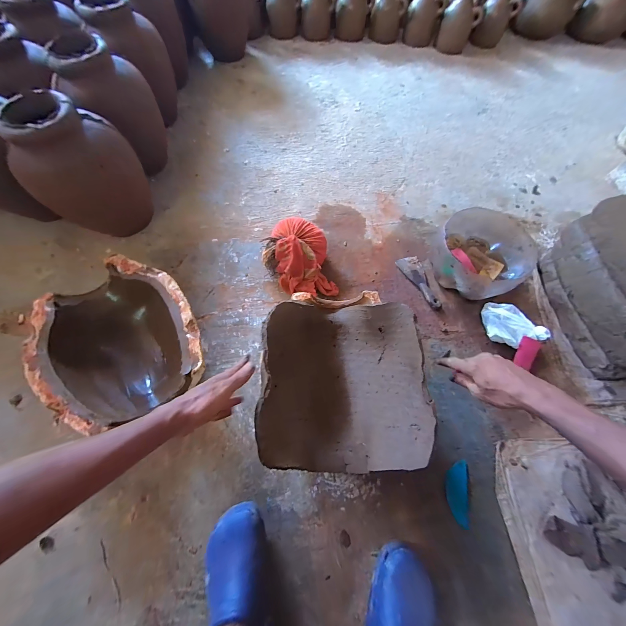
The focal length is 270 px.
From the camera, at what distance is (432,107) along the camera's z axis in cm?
111.6

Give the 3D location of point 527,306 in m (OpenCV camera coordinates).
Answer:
(0.625, -0.019, 0.773)

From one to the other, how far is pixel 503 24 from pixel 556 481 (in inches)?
77.49

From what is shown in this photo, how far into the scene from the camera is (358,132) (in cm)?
103.5

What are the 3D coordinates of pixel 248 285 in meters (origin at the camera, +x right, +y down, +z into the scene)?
(-0.184, -0.078, 0.754)

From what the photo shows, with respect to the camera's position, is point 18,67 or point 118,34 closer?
point 18,67

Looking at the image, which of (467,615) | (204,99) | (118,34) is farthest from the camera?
(204,99)

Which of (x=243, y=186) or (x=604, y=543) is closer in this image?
(x=604, y=543)

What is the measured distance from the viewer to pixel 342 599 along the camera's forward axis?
0.490 meters

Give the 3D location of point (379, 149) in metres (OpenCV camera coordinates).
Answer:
(0.248, -0.615, 0.997)

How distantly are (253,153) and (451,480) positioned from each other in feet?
3.741

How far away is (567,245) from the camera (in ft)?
2.242

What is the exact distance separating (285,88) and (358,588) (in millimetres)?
1630

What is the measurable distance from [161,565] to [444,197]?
1210 millimetres

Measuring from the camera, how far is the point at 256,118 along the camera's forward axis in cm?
105.1

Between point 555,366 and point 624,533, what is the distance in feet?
1.105

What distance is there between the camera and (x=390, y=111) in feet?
3.607

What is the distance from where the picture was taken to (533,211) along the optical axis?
35.09 inches

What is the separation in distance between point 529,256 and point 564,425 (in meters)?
0.518

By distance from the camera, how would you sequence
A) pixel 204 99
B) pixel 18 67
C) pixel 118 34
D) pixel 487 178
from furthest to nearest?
pixel 204 99, pixel 487 178, pixel 118 34, pixel 18 67

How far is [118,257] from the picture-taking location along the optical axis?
596 millimetres

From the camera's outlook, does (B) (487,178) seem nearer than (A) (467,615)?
No

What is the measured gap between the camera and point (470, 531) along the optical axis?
52.8 cm
